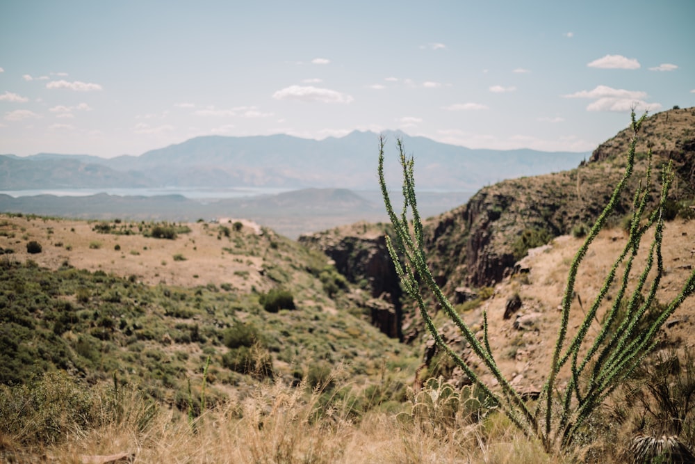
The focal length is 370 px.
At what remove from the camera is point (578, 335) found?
171 inches

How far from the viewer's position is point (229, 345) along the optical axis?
70.7ft

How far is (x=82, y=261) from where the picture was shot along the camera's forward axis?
28.4 meters

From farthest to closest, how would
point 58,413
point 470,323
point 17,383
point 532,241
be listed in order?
point 532,241
point 470,323
point 17,383
point 58,413

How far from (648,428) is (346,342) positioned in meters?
24.9

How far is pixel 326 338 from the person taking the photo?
1098 inches

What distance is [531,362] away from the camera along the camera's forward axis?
1023 centimetres

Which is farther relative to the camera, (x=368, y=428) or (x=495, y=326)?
(x=495, y=326)

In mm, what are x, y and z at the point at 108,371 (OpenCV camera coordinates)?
(-9171, 5366, 14203)

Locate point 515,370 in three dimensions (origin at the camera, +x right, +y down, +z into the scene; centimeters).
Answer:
(467, 385, 1028)

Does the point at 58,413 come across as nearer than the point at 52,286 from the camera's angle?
Yes

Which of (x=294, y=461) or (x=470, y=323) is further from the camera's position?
(x=470, y=323)

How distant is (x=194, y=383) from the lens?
50.7ft

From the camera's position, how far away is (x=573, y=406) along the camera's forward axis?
665 cm

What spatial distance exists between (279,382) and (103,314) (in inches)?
738

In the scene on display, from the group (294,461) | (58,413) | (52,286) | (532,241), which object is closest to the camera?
(294,461)

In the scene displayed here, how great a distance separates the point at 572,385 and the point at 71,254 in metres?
34.8

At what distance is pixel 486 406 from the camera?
6.12m

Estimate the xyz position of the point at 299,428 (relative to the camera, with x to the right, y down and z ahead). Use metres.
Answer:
(-0.54, 2.21, 4.15)

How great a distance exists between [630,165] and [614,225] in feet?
45.8

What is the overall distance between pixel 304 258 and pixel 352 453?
201 ft

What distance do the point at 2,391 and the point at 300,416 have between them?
7.10 m

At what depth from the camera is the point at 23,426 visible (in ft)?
15.8
